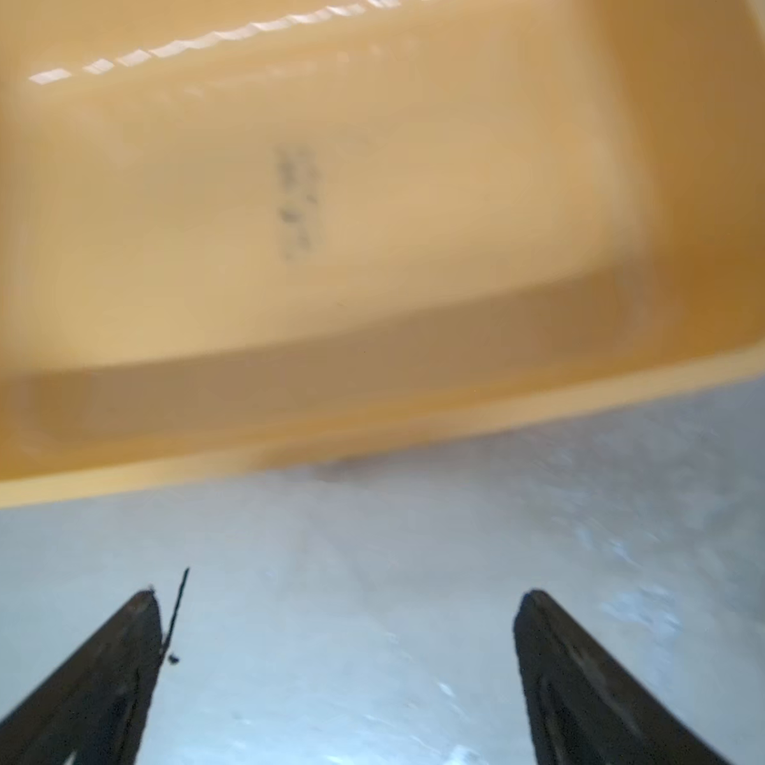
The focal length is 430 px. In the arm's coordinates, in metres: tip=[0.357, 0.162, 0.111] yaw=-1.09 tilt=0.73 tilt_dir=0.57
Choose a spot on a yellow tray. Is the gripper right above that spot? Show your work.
Yellow tray: at (196, 237)
Going straight down, the gripper lands at: (360, 563)
Gap right in the picture: about -0.086 m
Gap up in the picture: about 0.151 m
Picture right, in the arm's axes = (cos(yaw), sin(yaw)) = (cos(-1.09), sin(-1.09)) = (0.462, -0.887)
Picture up, in the arm's axes = (-sin(yaw), cos(yaw)) = (0.887, 0.462)
Move = gap right * picture right + gap up * picture up = -0.086 * (0.462, -0.887) + 0.151 * (0.887, 0.462) = (0.094, 0.146) m
New position = tip + move = (0.357, 0.162) + (0.094, 0.146) = (0.451, 0.308) m
Distance to move = sqrt(0.094^2 + 0.146^2) = 0.174 m
Lined up (within 0.02 m)? 0.174 >= 0.02, so no
